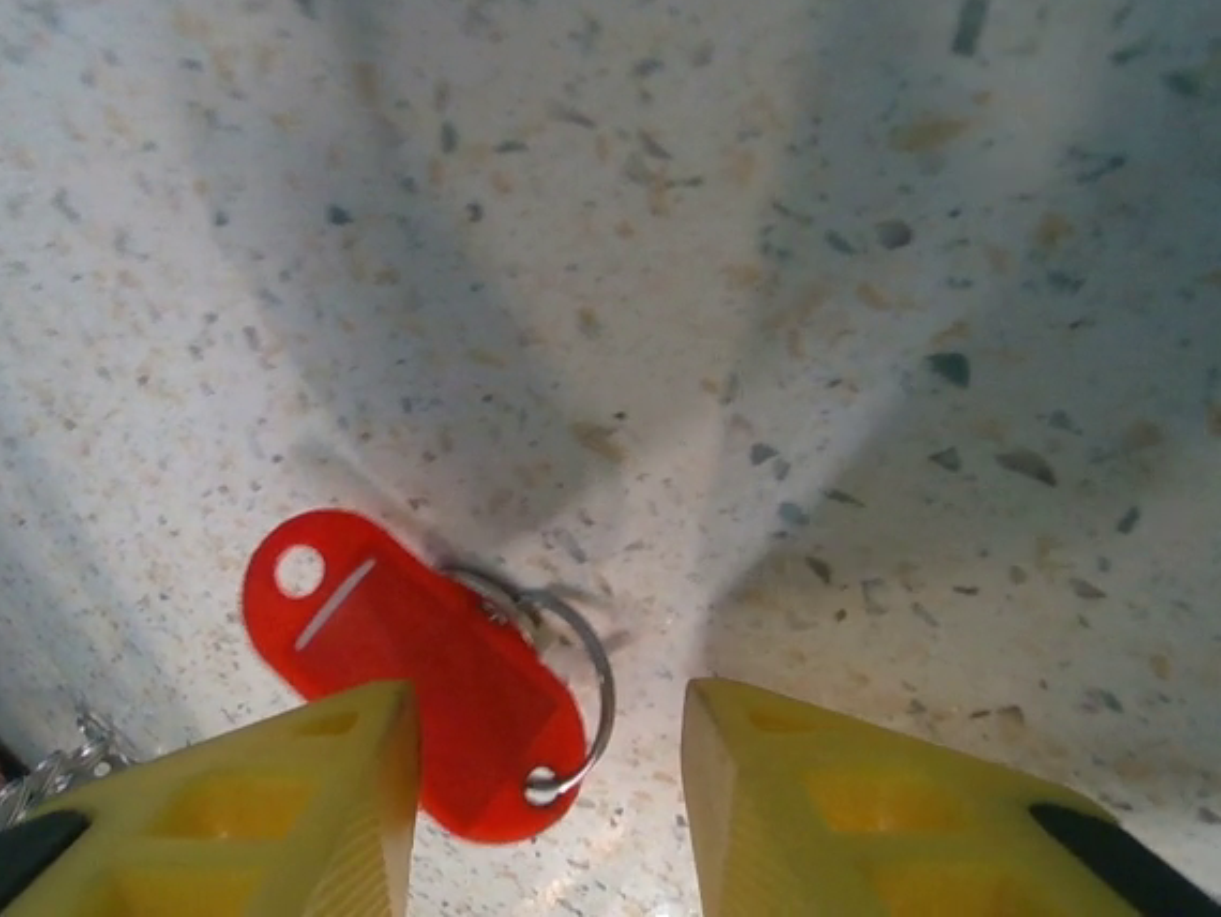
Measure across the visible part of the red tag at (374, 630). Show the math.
True span ~ 4.9 cm
Edges: (271, 533), (567, 810)
Span in the image = sqrt((567 - 271)**2 + (810 - 533)**2) = 405 px
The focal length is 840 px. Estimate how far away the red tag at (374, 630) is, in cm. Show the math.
Depth = focal length * true span / span in the image = 840 * 4.9 / 405 = 10.2 cm
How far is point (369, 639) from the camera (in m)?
0.101
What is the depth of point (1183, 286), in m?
0.053
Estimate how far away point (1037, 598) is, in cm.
6.9
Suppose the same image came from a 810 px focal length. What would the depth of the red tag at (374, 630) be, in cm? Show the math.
Depth = focal length * true span / span in the image = 810 * 4.9 / 405 = 9.8 cm
